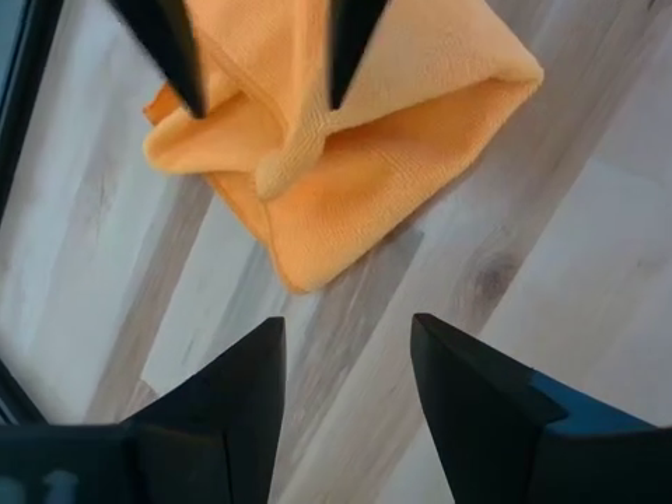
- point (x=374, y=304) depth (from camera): 23.3 centimetres
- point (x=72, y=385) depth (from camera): 34.8 centimetres
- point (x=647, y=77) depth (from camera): 18.3 centimetres
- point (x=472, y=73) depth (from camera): 18.3 centimetres
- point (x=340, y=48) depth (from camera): 13.0 centimetres
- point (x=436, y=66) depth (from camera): 18.1 centimetres
